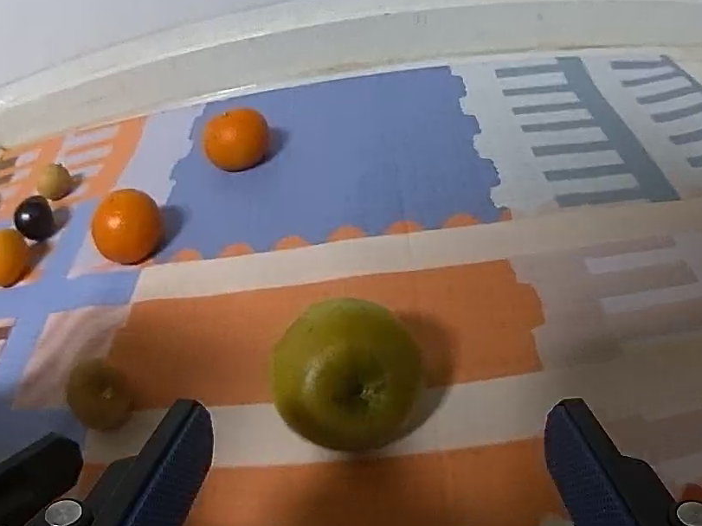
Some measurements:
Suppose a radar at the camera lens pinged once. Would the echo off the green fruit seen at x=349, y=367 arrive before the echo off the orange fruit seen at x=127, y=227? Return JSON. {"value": "yes"}
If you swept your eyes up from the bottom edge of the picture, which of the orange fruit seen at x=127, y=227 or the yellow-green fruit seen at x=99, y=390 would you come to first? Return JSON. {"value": "the yellow-green fruit"}
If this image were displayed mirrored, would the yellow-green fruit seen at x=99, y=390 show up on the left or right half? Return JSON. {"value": "right"}
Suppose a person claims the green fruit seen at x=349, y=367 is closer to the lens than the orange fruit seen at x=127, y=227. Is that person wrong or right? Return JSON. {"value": "right"}
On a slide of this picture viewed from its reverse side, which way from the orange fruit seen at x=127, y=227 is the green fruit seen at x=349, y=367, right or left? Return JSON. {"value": "left"}
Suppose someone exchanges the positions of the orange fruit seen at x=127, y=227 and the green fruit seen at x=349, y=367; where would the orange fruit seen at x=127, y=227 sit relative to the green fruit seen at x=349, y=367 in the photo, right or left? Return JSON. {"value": "right"}
